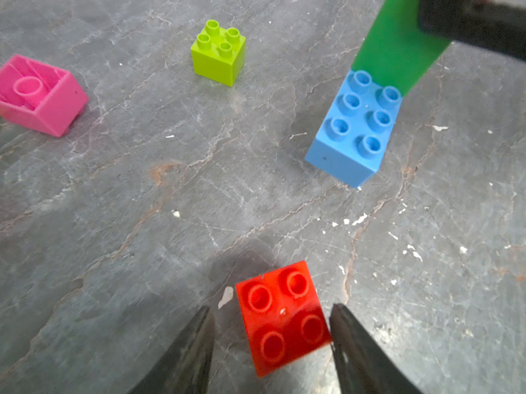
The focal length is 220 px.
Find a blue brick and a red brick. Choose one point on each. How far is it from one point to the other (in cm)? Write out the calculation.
Blue brick: pixel (350, 137), depth ~ 10.3 cm
Red brick: pixel (282, 317), depth ~ 8.5 cm
Offset across the image ~ 7.7 cm
Depth offset = 10.3 - 8.5 = 1.8 cm
Total distance = sqrt(offset across the image**2 + depth offset**2) = sqrt(7.7**2 + 1.8**2) = 7.9 cm
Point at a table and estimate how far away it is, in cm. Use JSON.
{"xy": [129, 205], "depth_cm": 13.0}
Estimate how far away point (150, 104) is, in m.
0.158
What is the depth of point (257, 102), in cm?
17.4
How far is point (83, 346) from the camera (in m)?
0.104
